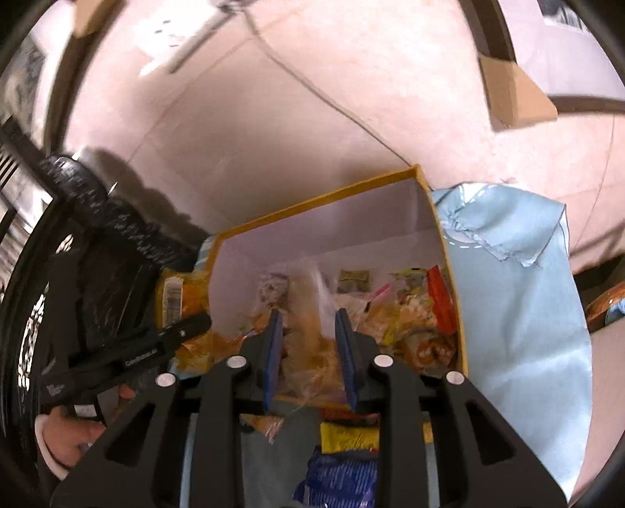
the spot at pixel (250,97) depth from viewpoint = 0.248 metres
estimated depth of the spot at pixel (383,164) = 0.313 metres
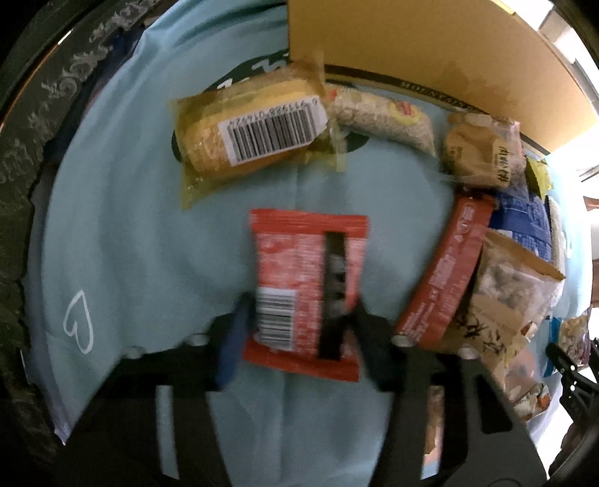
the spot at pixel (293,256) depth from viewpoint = 0.102 metres
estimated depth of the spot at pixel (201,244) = 0.128 metres
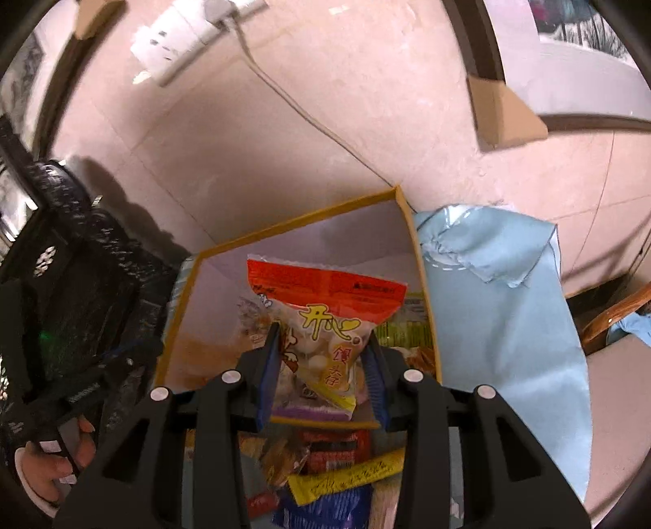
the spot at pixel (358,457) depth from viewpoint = 0.200 metres
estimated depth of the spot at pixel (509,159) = 0.259 metres
